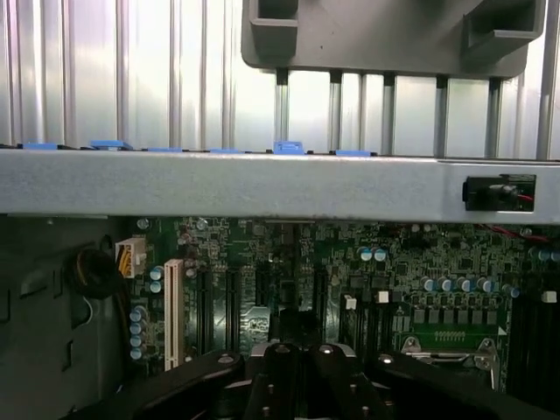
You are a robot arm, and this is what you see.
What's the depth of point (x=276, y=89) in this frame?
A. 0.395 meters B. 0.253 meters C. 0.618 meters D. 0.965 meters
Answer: B.
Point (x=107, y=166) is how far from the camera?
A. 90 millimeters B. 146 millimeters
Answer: A.
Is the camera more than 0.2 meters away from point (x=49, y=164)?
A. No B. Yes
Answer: A.
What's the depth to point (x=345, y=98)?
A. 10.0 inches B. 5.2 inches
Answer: A.
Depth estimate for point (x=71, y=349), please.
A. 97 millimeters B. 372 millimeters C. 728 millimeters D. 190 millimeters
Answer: D.
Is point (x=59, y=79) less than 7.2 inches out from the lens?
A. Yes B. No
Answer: B.
